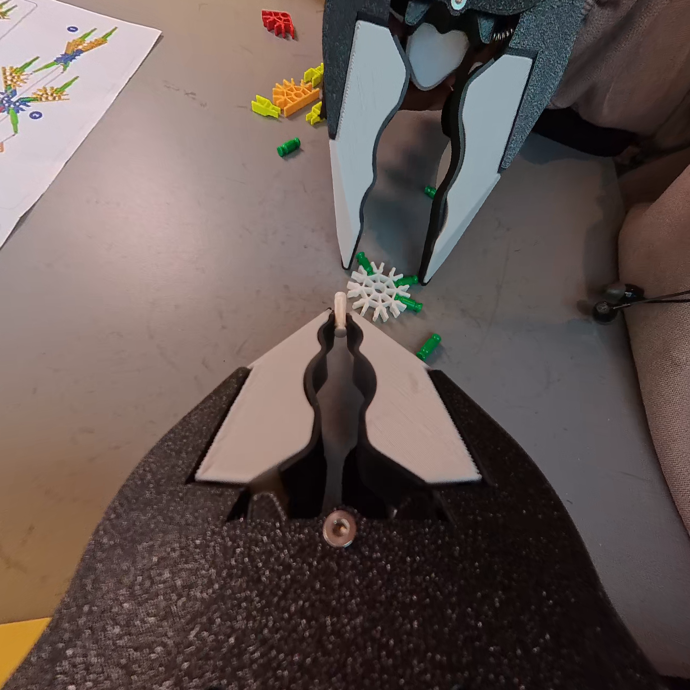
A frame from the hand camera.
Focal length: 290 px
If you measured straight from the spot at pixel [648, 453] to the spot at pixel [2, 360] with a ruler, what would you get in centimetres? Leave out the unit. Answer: 34.5
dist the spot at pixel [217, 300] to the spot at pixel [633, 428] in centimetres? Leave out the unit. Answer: 25.6
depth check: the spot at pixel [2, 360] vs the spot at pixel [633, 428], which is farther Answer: spot at pixel [633, 428]
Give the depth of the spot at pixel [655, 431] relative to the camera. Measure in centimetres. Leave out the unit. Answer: 16.7
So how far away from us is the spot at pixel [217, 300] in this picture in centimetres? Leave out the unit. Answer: 16.1
